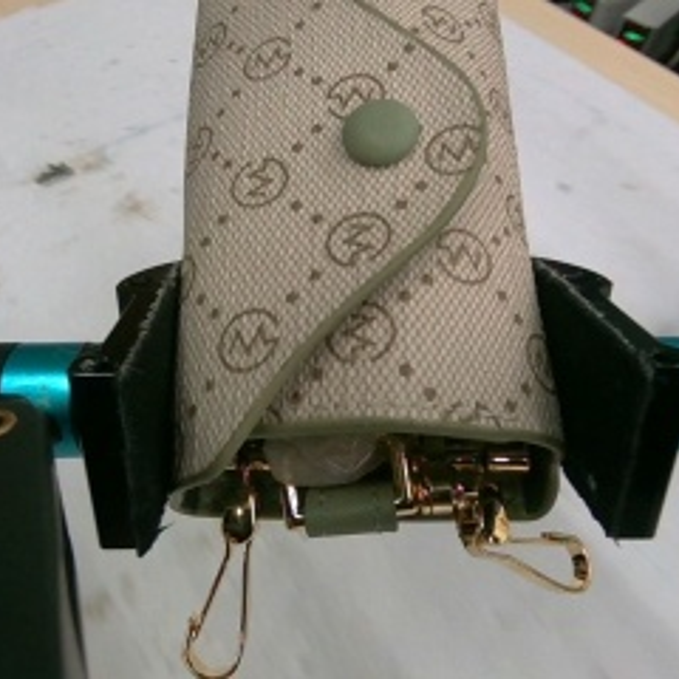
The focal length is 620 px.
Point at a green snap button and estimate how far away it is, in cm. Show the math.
Location: (380, 134)
Edge pixels: (343, 134), (420, 134)
Apparent size = 420 - 343 = 77 px
Actual size: about 1.1 cm
Depth = focal length * actual size / apparent size = 620 * 1.1 / 77 = 8.9 cm
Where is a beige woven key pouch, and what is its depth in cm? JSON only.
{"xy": [360, 241], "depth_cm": 8.5}
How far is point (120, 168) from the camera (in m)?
0.281
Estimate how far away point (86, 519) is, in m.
0.188
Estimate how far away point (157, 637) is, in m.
0.170
